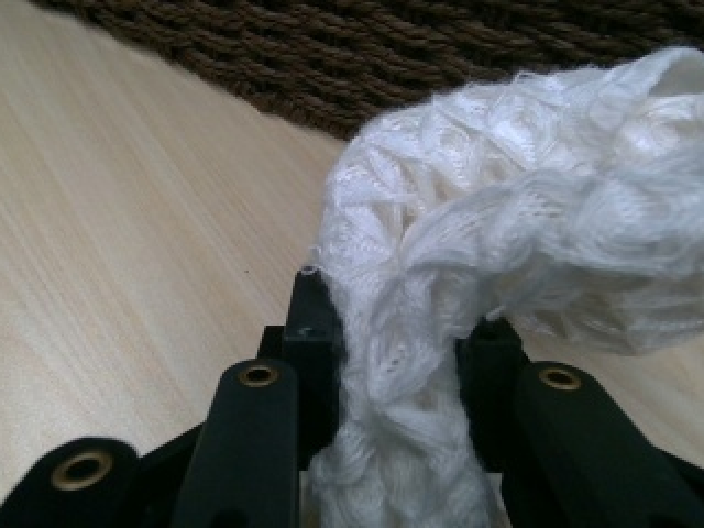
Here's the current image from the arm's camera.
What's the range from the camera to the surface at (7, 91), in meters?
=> 0.196 m
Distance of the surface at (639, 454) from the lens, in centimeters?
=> 5.6 cm
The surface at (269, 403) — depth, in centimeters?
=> 6.4 cm
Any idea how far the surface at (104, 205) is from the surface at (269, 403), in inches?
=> 5.5 in
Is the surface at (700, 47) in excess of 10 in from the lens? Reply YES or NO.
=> NO
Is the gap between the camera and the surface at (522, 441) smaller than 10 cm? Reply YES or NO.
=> YES
